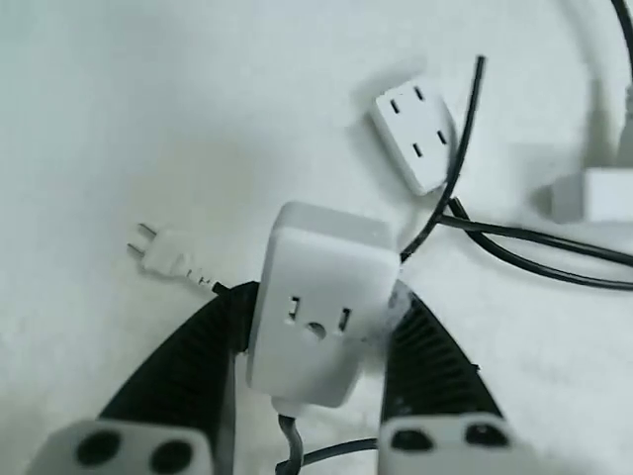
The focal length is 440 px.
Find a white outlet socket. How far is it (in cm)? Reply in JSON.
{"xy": [312, 268], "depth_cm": 10.9}
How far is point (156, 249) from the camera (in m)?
0.231
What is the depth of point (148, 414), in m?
0.083
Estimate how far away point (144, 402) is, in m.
0.086
